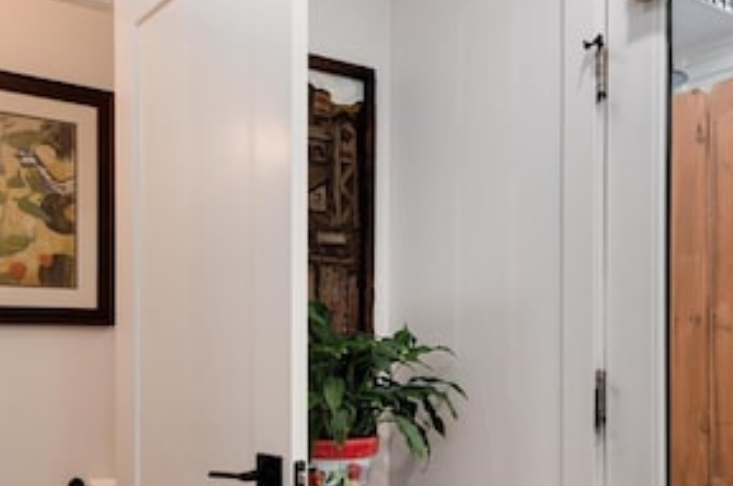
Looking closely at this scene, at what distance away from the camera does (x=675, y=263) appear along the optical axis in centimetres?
180

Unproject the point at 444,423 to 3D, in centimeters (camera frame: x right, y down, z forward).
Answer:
(23, 56, 226)

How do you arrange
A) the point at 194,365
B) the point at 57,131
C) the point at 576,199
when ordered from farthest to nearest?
1. the point at 57,131
2. the point at 576,199
3. the point at 194,365

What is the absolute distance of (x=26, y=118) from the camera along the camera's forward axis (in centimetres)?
272

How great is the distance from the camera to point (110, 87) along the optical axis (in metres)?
2.93

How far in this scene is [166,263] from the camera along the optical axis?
177 centimetres

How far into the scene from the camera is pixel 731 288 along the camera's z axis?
67.8 inches

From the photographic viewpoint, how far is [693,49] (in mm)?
1833

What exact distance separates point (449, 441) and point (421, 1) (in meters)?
1.40

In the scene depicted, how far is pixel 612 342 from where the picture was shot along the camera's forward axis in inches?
72.9

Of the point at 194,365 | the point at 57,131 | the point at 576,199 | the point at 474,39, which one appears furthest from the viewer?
the point at 57,131

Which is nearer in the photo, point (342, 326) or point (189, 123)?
point (189, 123)

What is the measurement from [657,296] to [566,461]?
47cm

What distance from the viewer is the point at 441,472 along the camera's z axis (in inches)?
88.9

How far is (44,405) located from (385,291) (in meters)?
1.34

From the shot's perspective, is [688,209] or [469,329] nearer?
[688,209]

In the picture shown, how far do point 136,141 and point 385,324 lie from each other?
102cm

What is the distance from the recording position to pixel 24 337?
2.64 meters

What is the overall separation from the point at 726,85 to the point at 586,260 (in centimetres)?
48

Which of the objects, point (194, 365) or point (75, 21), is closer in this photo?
point (194, 365)

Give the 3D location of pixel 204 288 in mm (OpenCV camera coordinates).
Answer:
(-358, 105, 1624)

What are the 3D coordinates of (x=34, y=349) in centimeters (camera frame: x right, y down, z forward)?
(-123, 40, 265)

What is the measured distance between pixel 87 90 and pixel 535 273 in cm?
184
